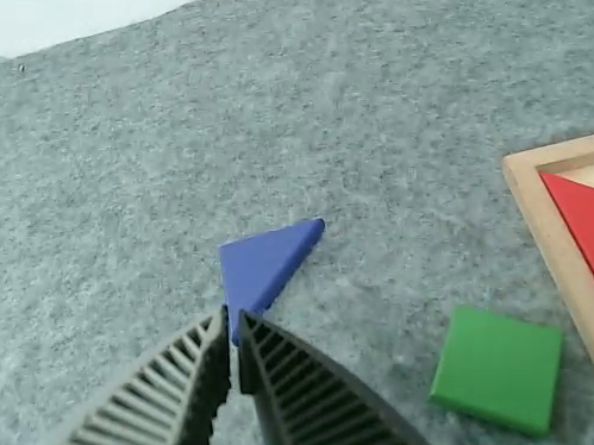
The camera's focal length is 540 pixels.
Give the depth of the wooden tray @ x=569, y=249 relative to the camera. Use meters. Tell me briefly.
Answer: The wooden tray @ x=569, y=249 sits about 0.20 m away.
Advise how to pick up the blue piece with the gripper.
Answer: Close the jaws gently on opposite sides of the flat piece, keeping clear of its narrow tips.
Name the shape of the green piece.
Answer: A square
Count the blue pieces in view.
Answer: One
